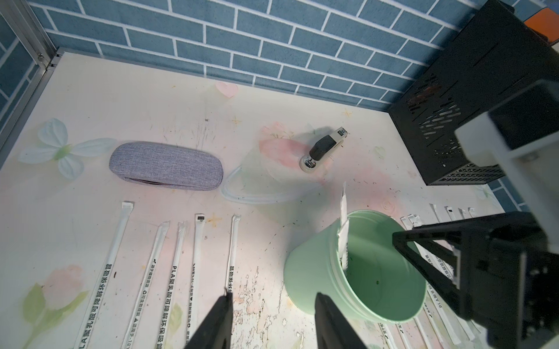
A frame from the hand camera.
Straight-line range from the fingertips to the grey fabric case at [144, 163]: 0.29 metres.
